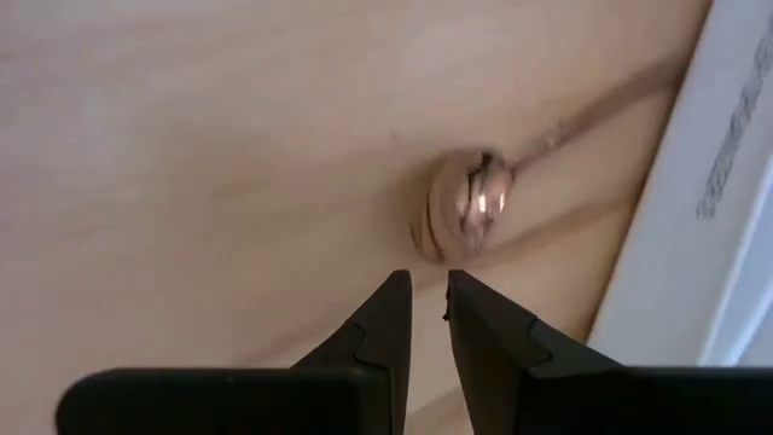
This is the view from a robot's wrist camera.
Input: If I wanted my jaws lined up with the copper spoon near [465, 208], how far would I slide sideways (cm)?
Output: Best guess: 1.3 cm right.
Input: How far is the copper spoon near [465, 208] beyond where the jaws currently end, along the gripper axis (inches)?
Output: 0.7 in in the pointing direction.
